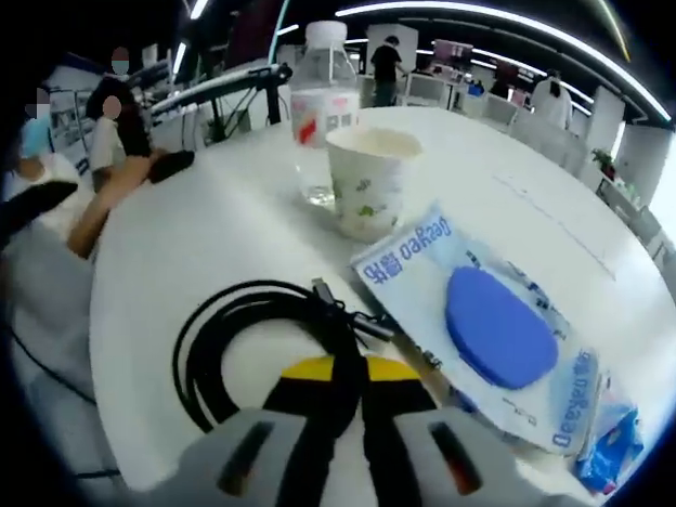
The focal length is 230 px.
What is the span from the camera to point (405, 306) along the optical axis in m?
0.136

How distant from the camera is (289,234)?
0.196 metres

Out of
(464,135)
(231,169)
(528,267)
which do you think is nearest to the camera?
(528,267)

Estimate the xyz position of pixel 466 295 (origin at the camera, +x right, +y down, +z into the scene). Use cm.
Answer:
(8.7, 2.8, 13.6)

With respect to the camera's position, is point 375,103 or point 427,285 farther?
point 375,103

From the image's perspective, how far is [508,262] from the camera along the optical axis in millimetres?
160

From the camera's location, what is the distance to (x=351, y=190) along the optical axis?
0.490 ft

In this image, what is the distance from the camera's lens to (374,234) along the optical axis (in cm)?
17.5

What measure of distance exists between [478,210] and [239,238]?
25.9 cm

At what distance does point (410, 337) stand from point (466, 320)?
0.040m

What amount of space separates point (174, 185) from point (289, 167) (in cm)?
19.5

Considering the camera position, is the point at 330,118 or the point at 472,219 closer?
the point at 330,118

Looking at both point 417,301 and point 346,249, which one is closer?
point 417,301

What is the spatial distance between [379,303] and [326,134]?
0.127 metres

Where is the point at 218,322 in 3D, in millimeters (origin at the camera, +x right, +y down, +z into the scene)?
(-78, 44, 128)

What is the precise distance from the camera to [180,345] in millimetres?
116

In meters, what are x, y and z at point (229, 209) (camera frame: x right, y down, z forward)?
(-0.119, -0.048, 0.225)

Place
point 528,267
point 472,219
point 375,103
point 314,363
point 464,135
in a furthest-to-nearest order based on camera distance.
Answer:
point 375,103, point 464,135, point 472,219, point 528,267, point 314,363

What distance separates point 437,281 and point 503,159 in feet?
1.455

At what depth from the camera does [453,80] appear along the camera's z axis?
2249mm

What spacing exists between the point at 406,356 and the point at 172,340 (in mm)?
161

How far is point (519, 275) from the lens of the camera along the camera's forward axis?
0.150 meters

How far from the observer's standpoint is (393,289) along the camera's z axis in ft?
0.470
